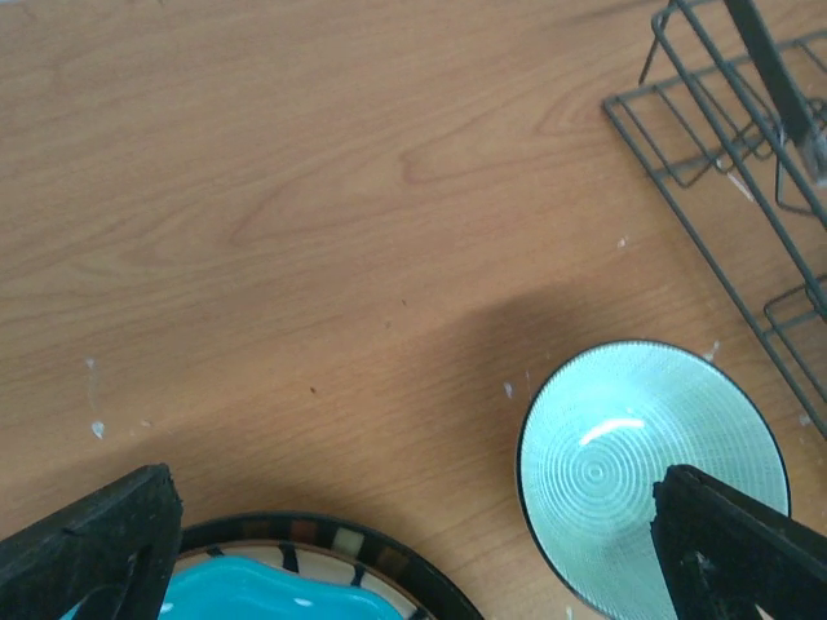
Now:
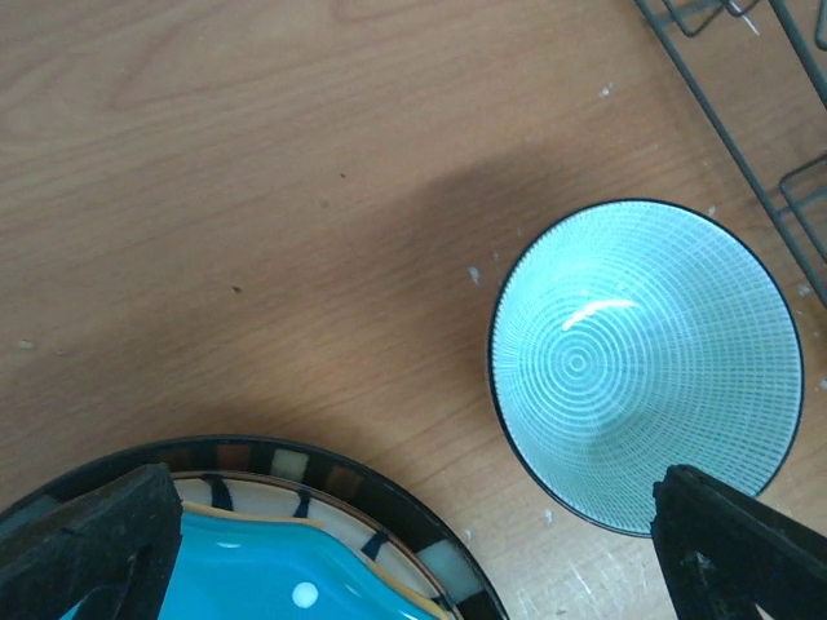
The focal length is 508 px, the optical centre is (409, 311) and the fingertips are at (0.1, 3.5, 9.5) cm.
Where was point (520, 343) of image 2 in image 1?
[545, 451]
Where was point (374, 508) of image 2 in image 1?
[417, 589]
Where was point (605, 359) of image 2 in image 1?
[620, 471]
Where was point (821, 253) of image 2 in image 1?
[816, 388]
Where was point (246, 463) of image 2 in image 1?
[313, 537]
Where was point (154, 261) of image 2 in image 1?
[251, 363]
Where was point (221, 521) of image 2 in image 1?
[287, 576]
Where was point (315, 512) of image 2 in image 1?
[368, 584]
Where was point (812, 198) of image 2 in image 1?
[796, 321]
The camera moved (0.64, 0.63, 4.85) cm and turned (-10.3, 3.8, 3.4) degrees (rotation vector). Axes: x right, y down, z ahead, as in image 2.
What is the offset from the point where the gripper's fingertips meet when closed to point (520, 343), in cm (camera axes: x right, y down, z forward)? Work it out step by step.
Match in image 1: (545, 451)
Lens distortion: small
Corrected for the turn = (545, 451) rotated by (10.3, -3.8, -3.4) degrees = (511, 348)
Disparity in x = 511 − 520 = -9 px, too small to triangulate
Depth ≈ 20.2 cm
Right of the camera = (x − centre x) × depth ÷ focal length = (520 − 409) × 20.2 ÷ 508 = 4.4 cm
Down from the camera = (y − centre y) × depth ÷ focal length = (343 − 311) × 20.2 ÷ 508 = 1.3 cm
From the fingertips = (right, down, depth) − fingertips = (4.4, 1.3, 20.2) − (0.1, 3.5, 9.5) = (4.3, -2.2, 10.7) cm
Between the fingers? no
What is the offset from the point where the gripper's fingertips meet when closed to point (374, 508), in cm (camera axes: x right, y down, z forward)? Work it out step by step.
Match in image 1: (417, 589)
Lens distortion: small, but there's too little parallax to triangulate reliably
Depth ≈ 18.1 cm
Right of the camera = (x − centre x) × depth ÷ focal length = (374 − 409) × 18.1 ÷ 508 = -1.2 cm
Down from the camera = (y − centre y) × depth ÷ focal length = (508 − 311) × 18.1 ÷ 508 = 7.0 cm
From the fingertips = (right, down, depth) − fingertips = (-1.2, 7.0, 18.1) − (0.1, 3.5, 9.5) = (-1.3, 3.5, 8.6) cm
Between the fingers? no
